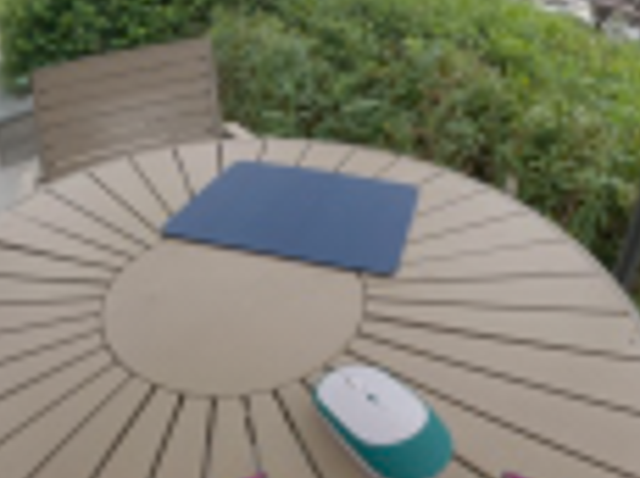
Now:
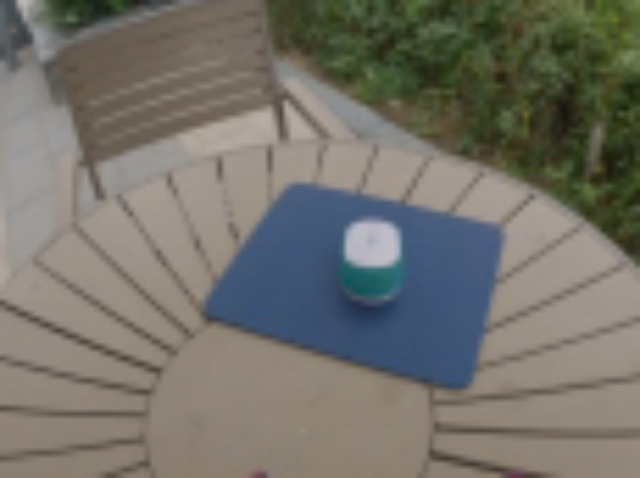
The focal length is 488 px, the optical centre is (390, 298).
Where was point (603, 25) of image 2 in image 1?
[514, 87]
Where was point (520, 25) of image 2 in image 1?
[437, 93]
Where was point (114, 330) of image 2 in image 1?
[77, 247]
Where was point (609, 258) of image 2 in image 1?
[514, 208]
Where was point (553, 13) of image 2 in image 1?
[468, 81]
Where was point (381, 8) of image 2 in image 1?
[309, 85]
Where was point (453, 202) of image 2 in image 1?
[377, 171]
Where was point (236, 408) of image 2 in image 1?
[187, 290]
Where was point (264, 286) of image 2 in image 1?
[215, 216]
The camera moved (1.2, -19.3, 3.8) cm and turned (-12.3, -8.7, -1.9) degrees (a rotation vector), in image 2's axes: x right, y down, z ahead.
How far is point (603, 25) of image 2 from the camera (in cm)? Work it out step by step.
Match in image 1: (514, 87)
Lens distortion: too large to triangulate
Depth by eye ~ 145.1 cm
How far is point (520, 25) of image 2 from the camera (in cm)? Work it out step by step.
Match in image 1: (437, 93)
Lens distortion: too large to triangulate
Depth by eye ~ 162.6 cm
